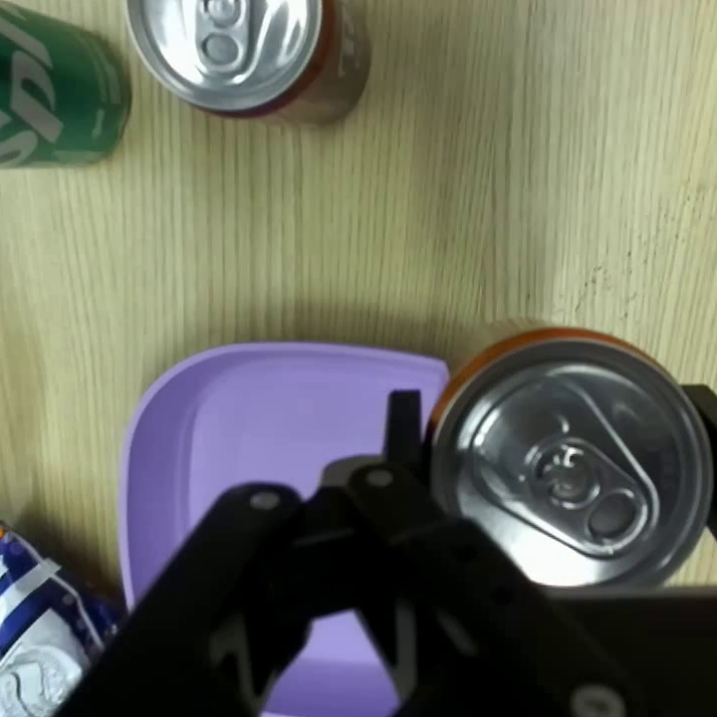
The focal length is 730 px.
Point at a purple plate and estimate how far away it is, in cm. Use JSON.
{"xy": [283, 396], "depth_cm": 33.7}
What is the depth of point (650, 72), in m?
0.29
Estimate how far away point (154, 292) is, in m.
0.33
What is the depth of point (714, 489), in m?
0.14
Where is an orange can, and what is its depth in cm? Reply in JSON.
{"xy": [571, 444], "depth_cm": 14.4}
